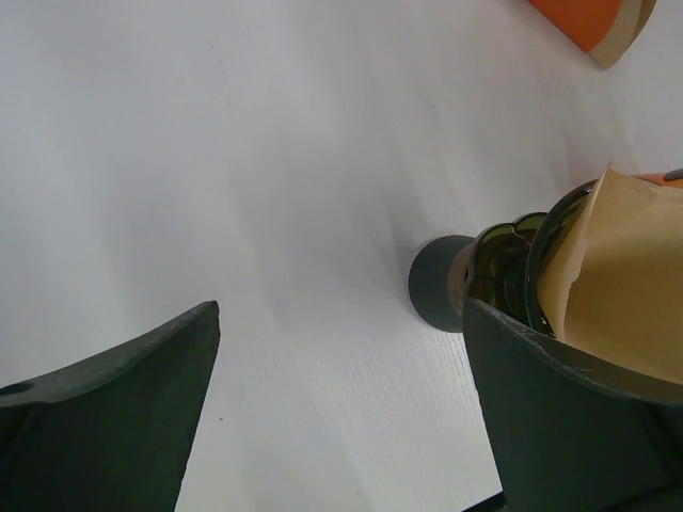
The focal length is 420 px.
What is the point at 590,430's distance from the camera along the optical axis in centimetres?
7.2

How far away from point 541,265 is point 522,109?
0.282m

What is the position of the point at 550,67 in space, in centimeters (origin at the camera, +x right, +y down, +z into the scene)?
(21.0, -19.7, 42.4)

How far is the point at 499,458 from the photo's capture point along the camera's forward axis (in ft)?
0.378

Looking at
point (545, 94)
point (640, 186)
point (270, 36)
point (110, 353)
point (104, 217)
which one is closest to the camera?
point (110, 353)

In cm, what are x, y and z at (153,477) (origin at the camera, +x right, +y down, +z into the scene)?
(-4.5, 5.1, 9.7)

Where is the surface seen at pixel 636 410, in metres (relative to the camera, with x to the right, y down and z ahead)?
(0.043, 0.022, 0.061)

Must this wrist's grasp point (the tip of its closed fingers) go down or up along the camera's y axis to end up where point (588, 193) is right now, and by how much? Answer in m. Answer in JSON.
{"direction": "up", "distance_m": 0.048}

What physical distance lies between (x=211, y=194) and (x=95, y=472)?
0.314 meters

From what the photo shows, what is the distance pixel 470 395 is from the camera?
390 mm

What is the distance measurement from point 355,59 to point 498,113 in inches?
5.93

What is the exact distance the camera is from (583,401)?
0.243 feet

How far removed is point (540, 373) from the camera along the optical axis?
9.0 cm

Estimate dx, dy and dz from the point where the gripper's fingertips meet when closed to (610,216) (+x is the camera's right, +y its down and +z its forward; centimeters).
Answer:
(12.0, -3.7, 3.5)

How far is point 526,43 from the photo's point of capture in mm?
421

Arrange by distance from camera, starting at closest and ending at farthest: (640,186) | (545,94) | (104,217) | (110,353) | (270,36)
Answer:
(110,353), (640,186), (104,217), (270,36), (545,94)

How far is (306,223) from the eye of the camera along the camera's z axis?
14.82 inches

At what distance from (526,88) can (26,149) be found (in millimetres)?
463

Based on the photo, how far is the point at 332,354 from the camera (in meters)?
0.373

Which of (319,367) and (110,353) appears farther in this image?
(319,367)

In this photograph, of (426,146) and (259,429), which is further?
(426,146)

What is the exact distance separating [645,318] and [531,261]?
6.8cm

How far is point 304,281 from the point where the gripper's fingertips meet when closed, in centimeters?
22.6

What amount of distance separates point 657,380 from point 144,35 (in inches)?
17.03

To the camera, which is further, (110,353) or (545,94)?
(545,94)

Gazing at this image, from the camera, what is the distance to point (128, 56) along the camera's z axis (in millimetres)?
362

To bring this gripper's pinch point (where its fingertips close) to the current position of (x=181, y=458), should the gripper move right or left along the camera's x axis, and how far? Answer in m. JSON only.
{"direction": "left", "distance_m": 0.043}
